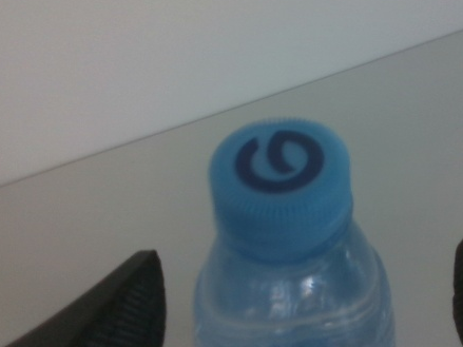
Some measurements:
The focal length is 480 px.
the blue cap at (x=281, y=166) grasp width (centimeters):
9.3
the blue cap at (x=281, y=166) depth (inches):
13.5
